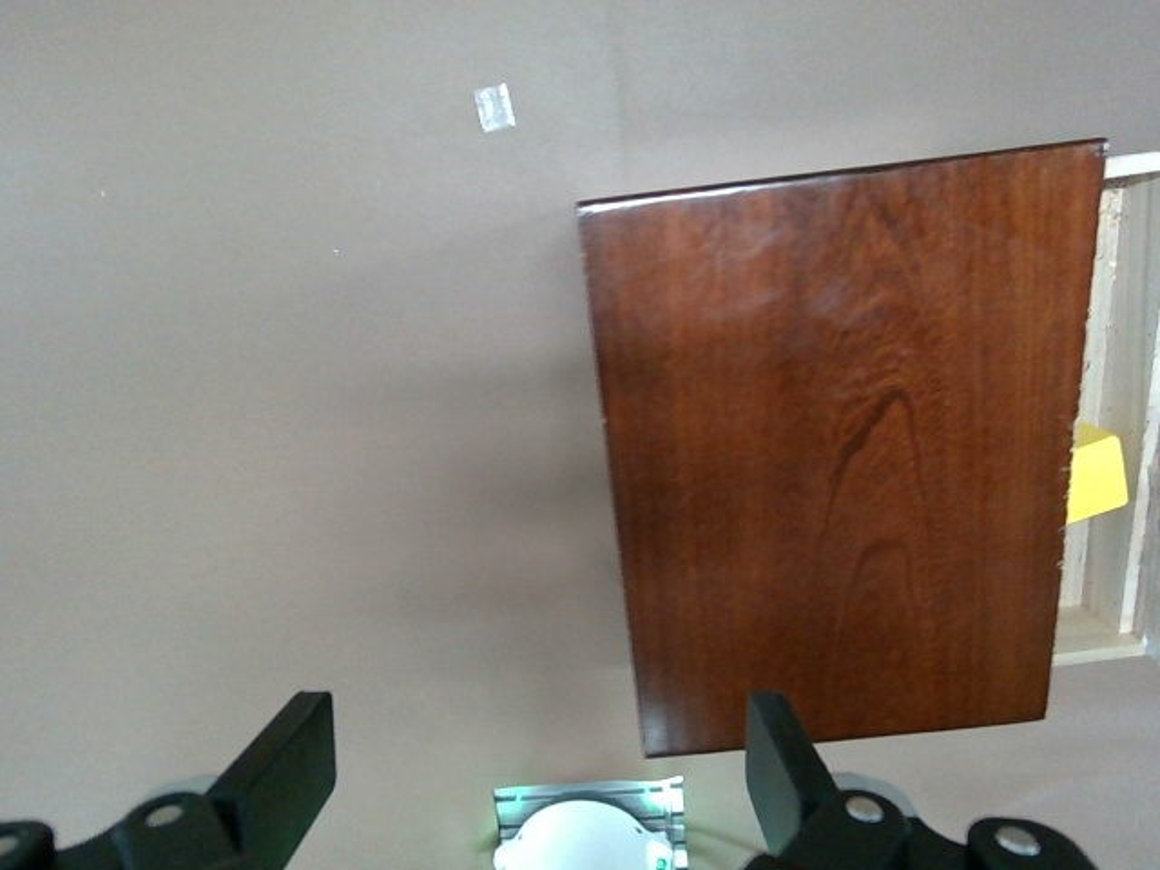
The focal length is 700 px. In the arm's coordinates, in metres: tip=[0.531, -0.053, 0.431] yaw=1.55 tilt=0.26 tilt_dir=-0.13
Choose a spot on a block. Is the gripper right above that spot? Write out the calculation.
Block: at (1097, 472)
Where the gripper would land: (587, 336)
Offset right in the picture ≈ 0.320 m
Offset up in the picture ≈ -0.057 m
Picture right, in the arm's axes = (cos(yaw), sin(yaw)) = (cos(1.55), sin(1.55)) = (0.021, 1.000)
Picture up, in the arm's axes = (-sin(yaw), cos(yaw)) = (-1.000, 0.021)
Move = offset right × picture right + offset up × picture up = 0.320 × (0.021, 1.000) + (-0.057) × (-1.000, 0.021) = (0.064, 0.319) m
New position = tip + move = (0.531, -0.053) + (0.064, 0.319) = (0.595, 0.266) m
Length of the move = √(0.064² + 0.319²) = 0.325 m
Lined up (within 0.02 m)? 0.325 ≥ 0.02, so no
